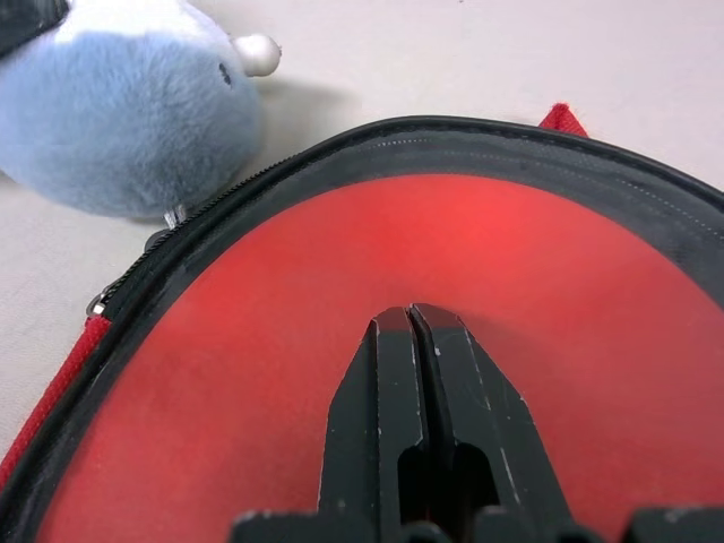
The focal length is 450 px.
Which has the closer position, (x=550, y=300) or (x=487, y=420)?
(x=487, y=420)

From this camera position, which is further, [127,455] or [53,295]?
[53,295]

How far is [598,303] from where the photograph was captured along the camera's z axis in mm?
105

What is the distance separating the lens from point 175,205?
12.8 cm

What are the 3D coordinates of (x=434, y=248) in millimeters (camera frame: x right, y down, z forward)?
(20, -6, 115)

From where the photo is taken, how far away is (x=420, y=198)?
0.123 meters

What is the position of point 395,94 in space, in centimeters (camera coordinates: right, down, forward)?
(1.6, -7.1, 18.0)

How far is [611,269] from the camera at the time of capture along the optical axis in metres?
0.111

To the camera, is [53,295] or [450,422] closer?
[450,422]

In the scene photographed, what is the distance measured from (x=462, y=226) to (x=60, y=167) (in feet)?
0.342

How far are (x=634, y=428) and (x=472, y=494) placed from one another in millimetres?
51

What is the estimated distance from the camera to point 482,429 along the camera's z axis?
2.46 inches

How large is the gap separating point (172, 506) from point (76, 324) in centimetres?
7.3

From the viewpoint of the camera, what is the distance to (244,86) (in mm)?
134

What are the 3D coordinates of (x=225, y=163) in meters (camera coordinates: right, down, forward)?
(-0.038, -0.032, 0.131)

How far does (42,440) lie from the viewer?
0.320 ft

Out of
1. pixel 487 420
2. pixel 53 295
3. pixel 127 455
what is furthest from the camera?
pixel 53 295

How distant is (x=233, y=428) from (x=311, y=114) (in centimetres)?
12.6

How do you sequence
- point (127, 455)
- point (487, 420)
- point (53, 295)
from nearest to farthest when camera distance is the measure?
point (487, 420)
point (127, 455)
point (53, 295)

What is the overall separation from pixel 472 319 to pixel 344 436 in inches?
2.08

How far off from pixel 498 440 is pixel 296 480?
0.157ft

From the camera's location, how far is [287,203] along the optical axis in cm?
12.7

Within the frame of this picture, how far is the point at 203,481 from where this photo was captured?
0.094 meters
